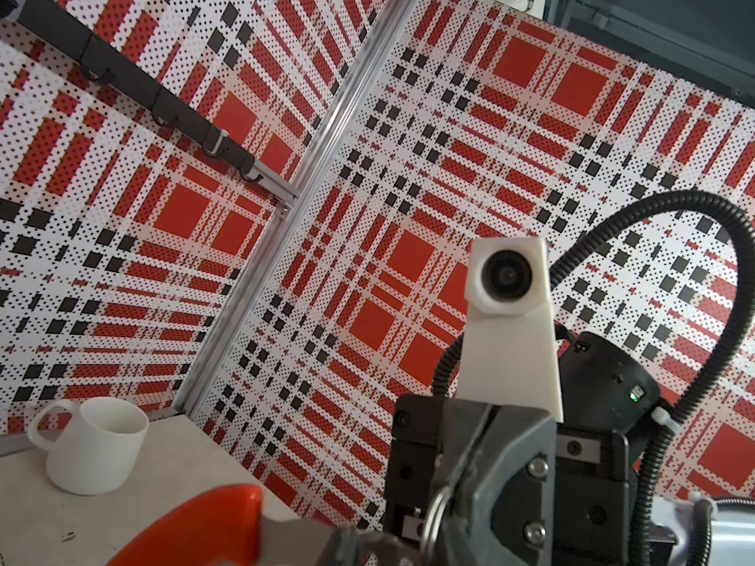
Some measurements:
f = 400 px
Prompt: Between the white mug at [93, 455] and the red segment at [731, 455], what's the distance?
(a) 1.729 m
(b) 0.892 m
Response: b

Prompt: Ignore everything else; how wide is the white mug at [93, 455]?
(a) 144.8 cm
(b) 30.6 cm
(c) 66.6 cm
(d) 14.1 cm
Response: d

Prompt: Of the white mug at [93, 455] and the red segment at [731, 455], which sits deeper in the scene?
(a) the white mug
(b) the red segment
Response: b

